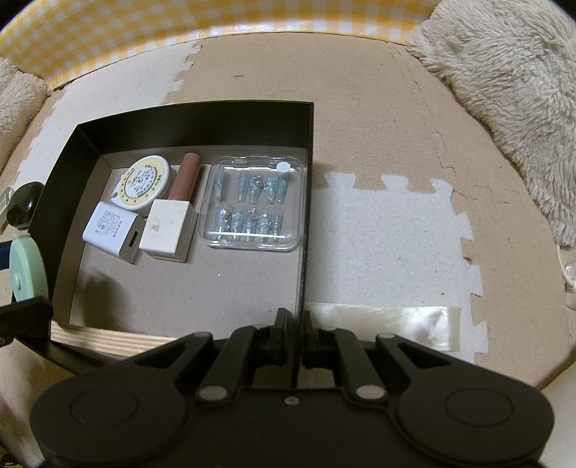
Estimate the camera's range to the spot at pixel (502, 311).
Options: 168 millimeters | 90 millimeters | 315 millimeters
168 millimeters
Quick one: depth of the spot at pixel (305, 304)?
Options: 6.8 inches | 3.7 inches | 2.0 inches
6.8 inches
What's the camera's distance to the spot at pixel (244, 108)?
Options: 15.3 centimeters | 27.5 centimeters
15.3 centimeters
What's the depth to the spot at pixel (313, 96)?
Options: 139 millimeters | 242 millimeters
242 millimeters
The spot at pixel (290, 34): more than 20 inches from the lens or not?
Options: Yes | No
No
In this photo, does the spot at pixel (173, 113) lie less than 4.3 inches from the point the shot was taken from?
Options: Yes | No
No
